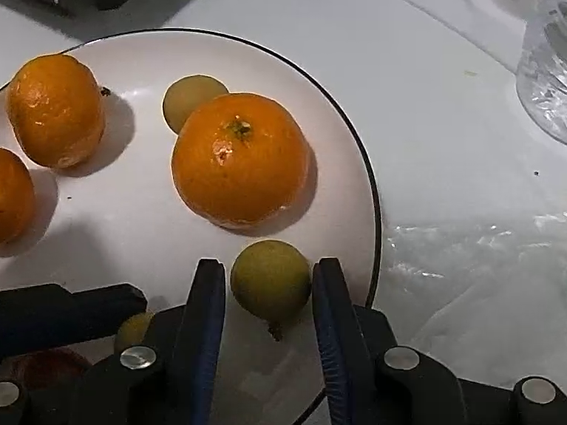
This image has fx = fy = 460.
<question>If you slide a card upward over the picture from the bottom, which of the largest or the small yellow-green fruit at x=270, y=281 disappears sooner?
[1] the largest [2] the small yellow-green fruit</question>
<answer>[2] the small yellow-green fruit</answer>
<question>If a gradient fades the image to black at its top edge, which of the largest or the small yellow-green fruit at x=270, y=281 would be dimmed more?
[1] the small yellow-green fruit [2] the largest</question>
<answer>[2] the largest</answer>
